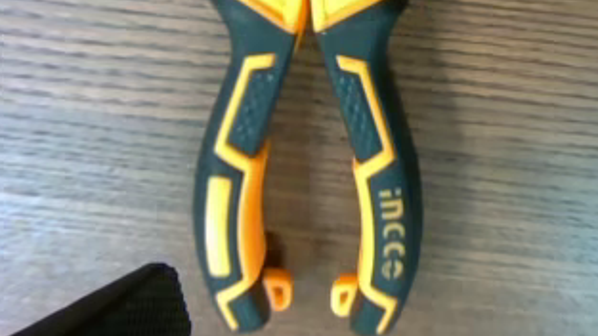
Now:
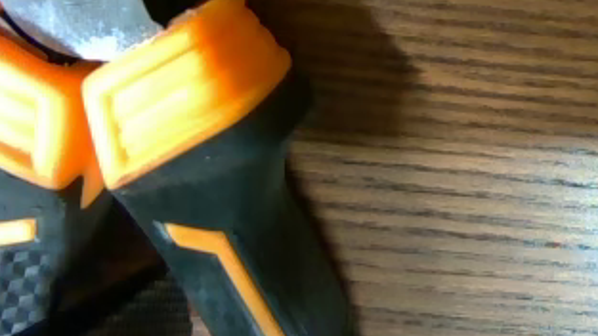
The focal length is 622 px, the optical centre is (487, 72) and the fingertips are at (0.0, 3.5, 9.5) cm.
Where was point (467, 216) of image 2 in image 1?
[484, 83]
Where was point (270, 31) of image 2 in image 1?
out of view
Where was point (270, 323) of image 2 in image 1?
[380, 119]
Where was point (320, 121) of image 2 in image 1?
[406, 23]
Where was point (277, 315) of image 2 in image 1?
[385, 116]
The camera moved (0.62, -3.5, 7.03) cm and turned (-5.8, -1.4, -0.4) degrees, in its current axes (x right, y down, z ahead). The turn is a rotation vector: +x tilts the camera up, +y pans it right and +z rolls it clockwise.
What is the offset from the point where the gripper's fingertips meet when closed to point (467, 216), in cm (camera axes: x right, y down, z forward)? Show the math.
Match in image 1: (484, 83)
Lens distortion: small
Corrected for the turn = (484, 83) rotated by (5.8, 1.4, 0.4) degrees = (499, 20)
Parallax in y = 20 - 216 = -196 px
Pixels from centre = 20 - 72 = -52 px
Depth = (focal length × move down - pixels from centre × move ahead) / parallax = (622 × (-3.5) - (-52) × 7.03) / (-196) = (-2177 - (-365.56)) / (-196) = -1811.44 / (-196) = 9.2 cm
Right of the camera = (x - centre x) × depth / focal length = (467 - 487) × 9.2 / 622 = -0.3 cm
Down from the camera = (y - centre y) × depth / focal length = (216 - 72) × 9.2 / 622 = 2.1 cm
Offset = (right, down, depth) - fingertips = (-0.3, 2.1, 9.2) - (0.0, 3.5, 9.5) = (-0.3, -1.4, -0.3) cm
Between the fingers? maybe
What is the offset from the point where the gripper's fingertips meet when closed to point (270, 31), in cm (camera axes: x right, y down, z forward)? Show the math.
Match in image 1: out of view, so can't triangulate
Depth by eye ≈ 7.9 cm
Right of the camera = (x - centre x) × depth / focal length = (270 - 487) × 7.9 / 622 = -2.8 cm
Down from the camera = (y - centre y) × depth / focal length = (31 - 72) × 7.9 / 622 = -0.5 cm
Offset = (right, down, depth) - fingertips = (-2.8, -0.5, 7.9) - (0.0, 3.5, 9.5) = (-2.8, -4.0, -1.6) cm
Between the fingers? no
